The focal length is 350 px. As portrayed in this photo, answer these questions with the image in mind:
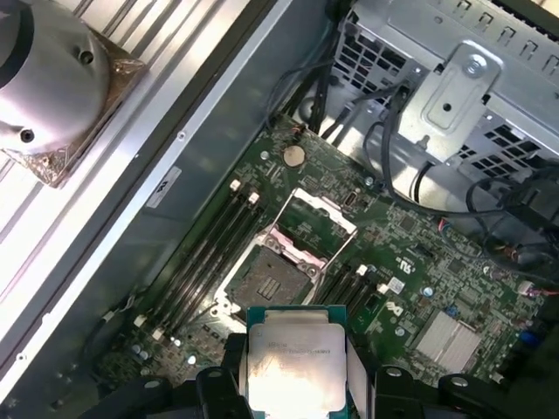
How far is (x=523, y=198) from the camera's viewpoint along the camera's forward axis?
24.7 cm

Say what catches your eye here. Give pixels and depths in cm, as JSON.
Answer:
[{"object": "cpu cover", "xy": [327, 210], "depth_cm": 32.3}]

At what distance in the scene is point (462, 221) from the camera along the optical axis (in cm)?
32.9

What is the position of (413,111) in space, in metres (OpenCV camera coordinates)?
(0.097, -0.073, 0.245)

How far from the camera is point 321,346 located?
0.495 feet

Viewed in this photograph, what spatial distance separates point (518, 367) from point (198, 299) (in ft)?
0.956

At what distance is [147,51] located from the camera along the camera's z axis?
0.364 meters

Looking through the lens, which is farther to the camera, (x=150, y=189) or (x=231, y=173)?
(x=231, y=173)

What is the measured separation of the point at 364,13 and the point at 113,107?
25.6 centimetres

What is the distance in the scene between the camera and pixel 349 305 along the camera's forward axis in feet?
1.025

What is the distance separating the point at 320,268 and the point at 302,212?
5.4cm

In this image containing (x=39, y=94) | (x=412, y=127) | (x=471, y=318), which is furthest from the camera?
(x=471, y=318)

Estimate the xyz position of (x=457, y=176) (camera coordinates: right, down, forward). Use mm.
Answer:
(176, -36, 337)

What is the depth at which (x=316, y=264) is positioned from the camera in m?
0.311

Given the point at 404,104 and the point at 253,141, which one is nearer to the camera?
the point at 404,104

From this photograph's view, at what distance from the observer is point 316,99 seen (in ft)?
1.112

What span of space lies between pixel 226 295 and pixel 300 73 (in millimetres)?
221

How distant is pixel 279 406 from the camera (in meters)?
0.151
